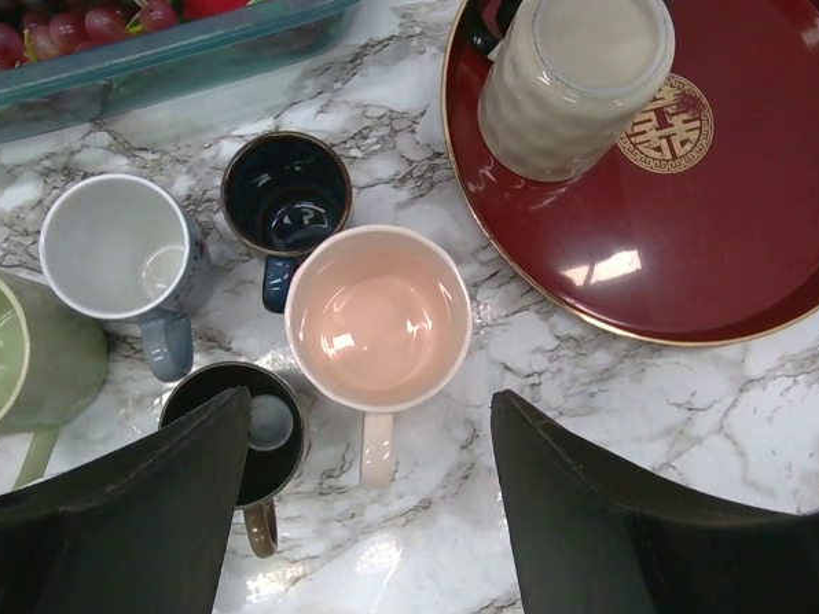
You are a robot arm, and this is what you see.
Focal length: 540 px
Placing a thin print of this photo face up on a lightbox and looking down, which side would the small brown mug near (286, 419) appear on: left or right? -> left
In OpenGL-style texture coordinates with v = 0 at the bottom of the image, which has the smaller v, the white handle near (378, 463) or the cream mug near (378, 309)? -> the white handle
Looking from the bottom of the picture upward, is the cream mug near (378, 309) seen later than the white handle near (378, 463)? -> yes
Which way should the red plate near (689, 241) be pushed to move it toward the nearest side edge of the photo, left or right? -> right
